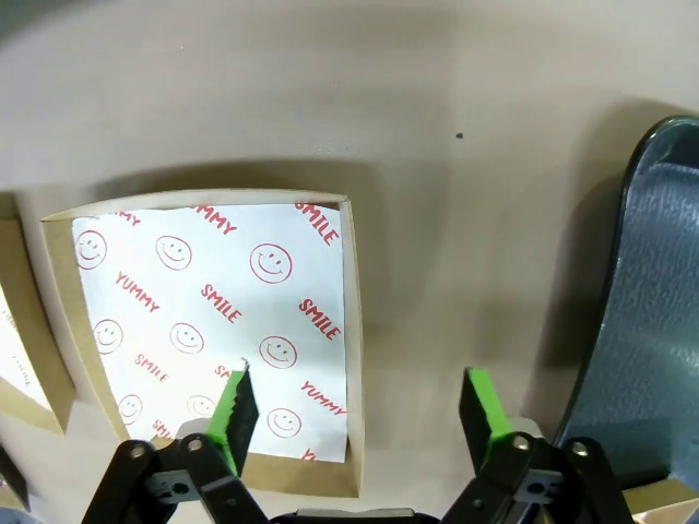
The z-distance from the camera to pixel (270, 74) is 13.1 cm.
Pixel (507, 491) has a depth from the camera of 7.4 cm.
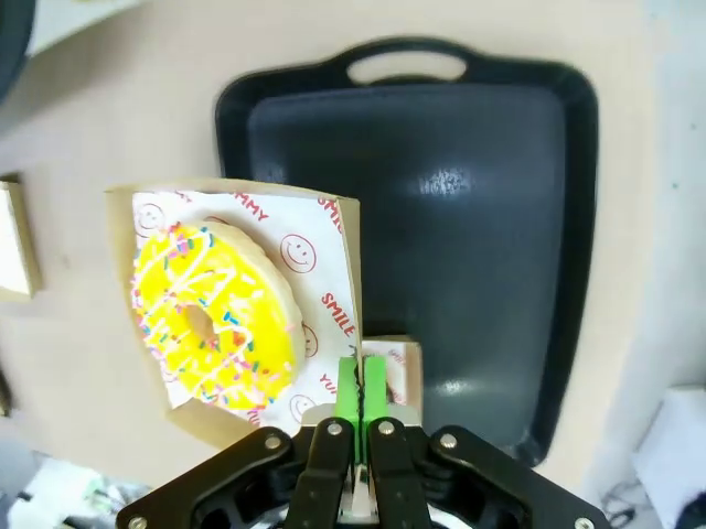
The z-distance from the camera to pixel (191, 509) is 7.2 cm.
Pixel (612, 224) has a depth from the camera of 29.5 cm.
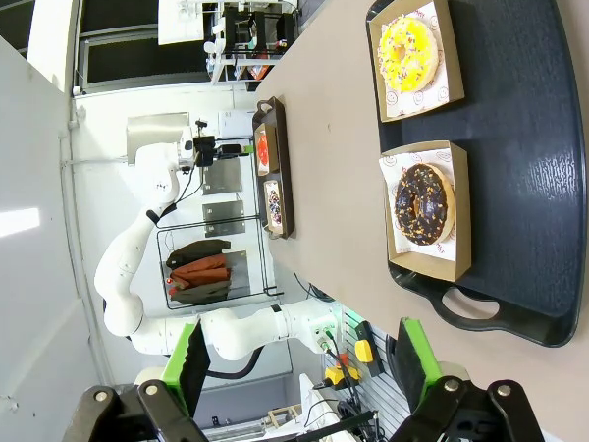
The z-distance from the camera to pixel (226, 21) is 263.1 cm.
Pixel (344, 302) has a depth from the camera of 70.6 cm.
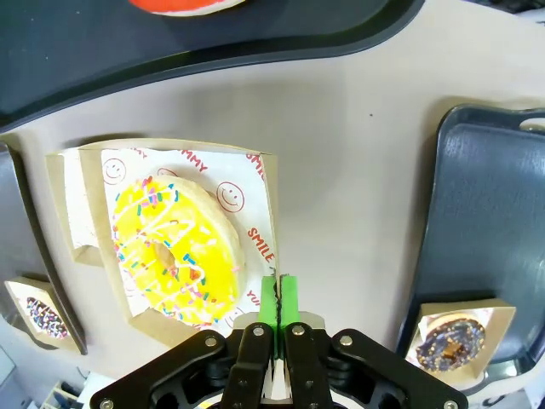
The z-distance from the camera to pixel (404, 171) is 27.1 cm.
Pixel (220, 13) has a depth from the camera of 23.3 cm.
